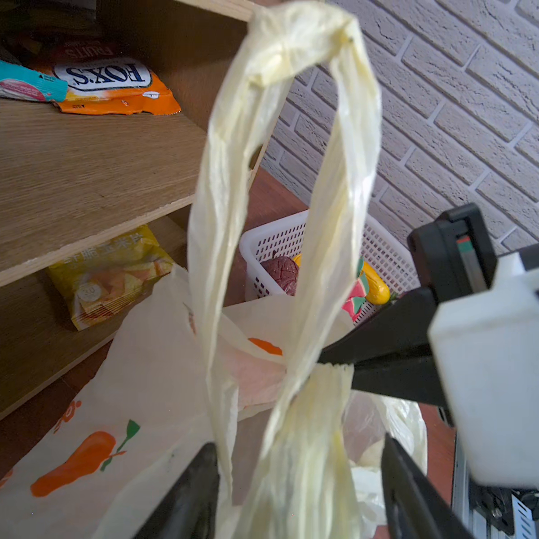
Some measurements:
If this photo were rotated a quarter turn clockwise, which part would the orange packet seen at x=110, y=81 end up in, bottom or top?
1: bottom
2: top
2: top
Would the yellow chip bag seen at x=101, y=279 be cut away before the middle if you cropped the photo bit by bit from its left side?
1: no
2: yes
2: yes
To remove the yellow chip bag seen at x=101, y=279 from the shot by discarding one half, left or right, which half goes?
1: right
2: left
2: left
